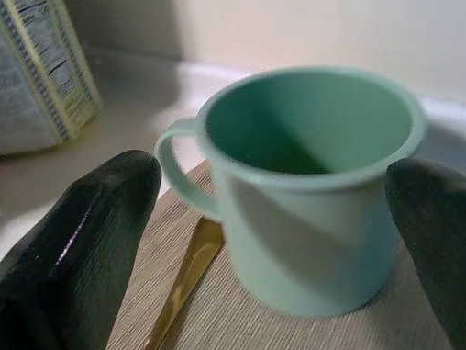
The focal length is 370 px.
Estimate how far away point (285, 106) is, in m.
0.18
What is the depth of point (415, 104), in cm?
14.4
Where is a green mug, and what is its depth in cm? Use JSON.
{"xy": [299, 142], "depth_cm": 18.9}
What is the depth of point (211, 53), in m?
0.31
